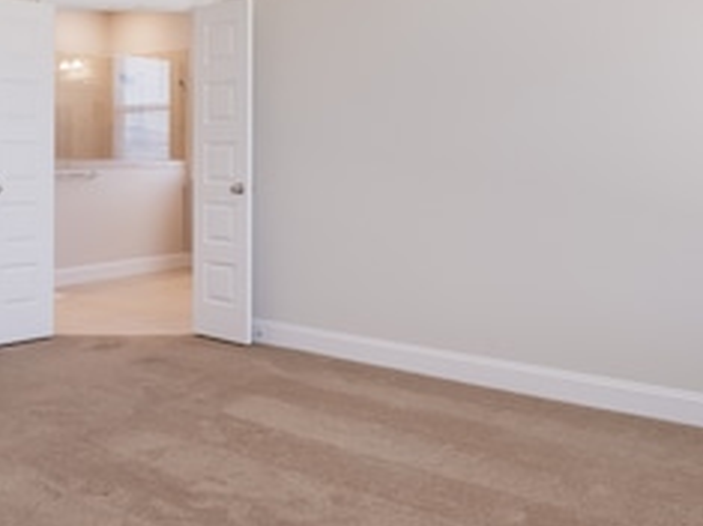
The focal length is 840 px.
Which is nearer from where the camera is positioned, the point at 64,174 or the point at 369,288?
the point at 369,288

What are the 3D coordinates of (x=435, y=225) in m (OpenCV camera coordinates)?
(0.40, -0.21, 4.48)

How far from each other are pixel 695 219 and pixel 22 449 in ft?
9.59

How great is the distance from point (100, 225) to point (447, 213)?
4.24 m

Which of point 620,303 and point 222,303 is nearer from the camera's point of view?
point 620,303

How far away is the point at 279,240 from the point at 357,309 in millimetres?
662

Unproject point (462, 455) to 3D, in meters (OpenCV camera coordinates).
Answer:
(0.38, 0.71, 3.34)

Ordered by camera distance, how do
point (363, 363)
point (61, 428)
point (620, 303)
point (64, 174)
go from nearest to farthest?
1. point (61, 428)
2. point (620, 303)
3. point (363, 363)
4. point (64, 174)

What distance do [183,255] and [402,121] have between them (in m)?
4.50

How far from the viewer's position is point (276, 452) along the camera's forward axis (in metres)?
3.25

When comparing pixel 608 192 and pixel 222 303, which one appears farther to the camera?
pixel 222 303

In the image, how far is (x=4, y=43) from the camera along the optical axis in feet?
15.1

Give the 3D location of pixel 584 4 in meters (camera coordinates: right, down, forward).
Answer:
(1.04, -1.20, 3.95)

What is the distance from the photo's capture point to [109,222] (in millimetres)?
7658

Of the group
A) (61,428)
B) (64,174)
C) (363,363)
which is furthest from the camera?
(64,174)

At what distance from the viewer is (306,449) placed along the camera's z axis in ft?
10.8

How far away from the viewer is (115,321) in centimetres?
572

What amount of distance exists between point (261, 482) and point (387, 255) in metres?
1.95

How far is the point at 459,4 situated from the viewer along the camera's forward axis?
4.29 metres

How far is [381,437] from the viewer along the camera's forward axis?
350 centimetres

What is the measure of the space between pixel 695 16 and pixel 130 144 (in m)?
5.67

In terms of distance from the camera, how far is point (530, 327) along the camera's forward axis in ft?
13.9

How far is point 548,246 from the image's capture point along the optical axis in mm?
4160
